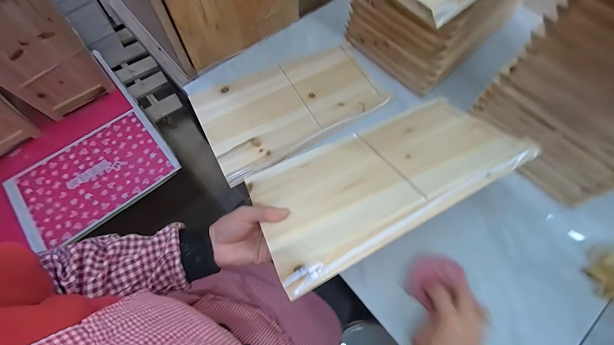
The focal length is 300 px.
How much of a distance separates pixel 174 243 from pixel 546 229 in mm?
600

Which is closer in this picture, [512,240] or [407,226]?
[407,226]

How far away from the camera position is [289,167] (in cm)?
47.8

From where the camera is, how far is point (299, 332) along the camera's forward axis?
549 millimetres

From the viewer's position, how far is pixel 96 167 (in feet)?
2.840

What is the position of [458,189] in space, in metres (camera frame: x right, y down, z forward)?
(0.190, 0.021, 0.372)

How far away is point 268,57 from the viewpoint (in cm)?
68.4

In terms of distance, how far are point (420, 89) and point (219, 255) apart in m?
0.508

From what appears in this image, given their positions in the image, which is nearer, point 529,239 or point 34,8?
point 529,239

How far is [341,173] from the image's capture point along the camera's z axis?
1.424 feet

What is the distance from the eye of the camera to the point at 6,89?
31.23 inches

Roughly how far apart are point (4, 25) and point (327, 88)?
756 millimetres

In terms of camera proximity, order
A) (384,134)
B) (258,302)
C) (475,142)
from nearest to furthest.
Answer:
(475,142) < (384,134) < (258,302)

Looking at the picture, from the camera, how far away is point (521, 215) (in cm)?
52.0

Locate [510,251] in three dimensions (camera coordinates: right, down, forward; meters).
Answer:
(0.342, 0.133, 0.499)

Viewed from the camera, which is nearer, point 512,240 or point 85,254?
point 85,254

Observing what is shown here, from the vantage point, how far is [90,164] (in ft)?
2.866

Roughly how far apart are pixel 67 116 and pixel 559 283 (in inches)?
51.58

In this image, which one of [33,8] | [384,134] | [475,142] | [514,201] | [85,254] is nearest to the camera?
[85,254]

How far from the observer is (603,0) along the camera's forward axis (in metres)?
0.331

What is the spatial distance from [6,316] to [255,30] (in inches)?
25.33

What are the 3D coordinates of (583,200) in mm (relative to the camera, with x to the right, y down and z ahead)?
(451, 45, 483)

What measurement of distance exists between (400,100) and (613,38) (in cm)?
32.0
